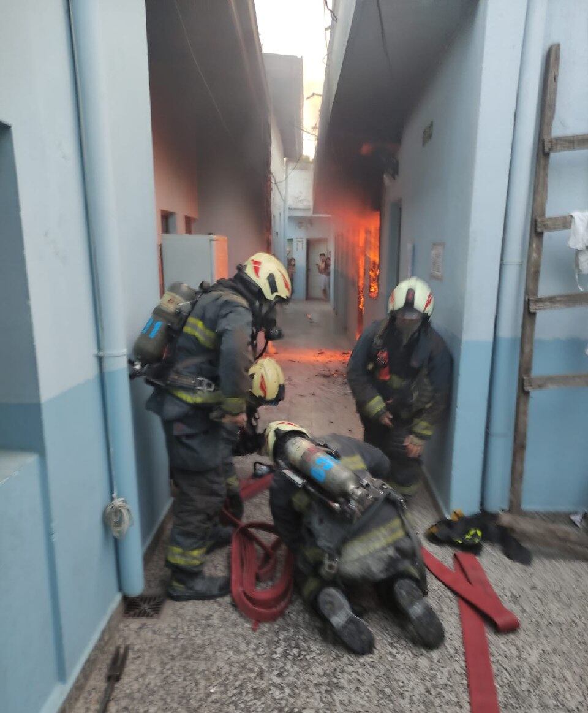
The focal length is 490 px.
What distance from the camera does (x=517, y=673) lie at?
7.32 feet

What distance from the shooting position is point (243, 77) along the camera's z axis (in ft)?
19.3

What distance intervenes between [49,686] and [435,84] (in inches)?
185

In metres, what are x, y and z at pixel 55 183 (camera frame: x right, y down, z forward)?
(-0.96, -0.70, 1.95)

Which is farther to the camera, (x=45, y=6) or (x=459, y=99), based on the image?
(x=459, y=99)

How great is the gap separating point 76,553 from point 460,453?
2.47m

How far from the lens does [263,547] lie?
9.77 ft

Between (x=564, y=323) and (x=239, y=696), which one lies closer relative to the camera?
(x=239, y=696)

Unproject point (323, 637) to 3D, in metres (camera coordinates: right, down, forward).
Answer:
(0.15, 1.42, 2.45)

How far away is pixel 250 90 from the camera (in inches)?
246

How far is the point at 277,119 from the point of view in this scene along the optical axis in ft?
37.1

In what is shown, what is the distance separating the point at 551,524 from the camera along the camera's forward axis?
10.4 feet

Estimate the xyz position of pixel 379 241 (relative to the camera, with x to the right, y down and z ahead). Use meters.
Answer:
(1.37, -1.84, 7.77)

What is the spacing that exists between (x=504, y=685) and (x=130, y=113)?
3481 mm

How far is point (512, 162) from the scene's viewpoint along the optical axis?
2990mm

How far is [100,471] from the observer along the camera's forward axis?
2.33 m

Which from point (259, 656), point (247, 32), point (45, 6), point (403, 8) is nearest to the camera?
point (45, 6)

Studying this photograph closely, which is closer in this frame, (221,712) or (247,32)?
(221,712)

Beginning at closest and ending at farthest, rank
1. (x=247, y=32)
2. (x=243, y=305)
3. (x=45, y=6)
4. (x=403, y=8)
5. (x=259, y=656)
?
(x=45, y=6)
(x=259, y=656)
(x=243, y=305)
(x=403, y=8)
(x=247, y=32)

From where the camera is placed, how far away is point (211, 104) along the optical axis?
6.75 meters

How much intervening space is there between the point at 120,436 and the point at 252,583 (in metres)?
1.14

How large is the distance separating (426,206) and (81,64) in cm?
308

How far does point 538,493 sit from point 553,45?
2.87 metres
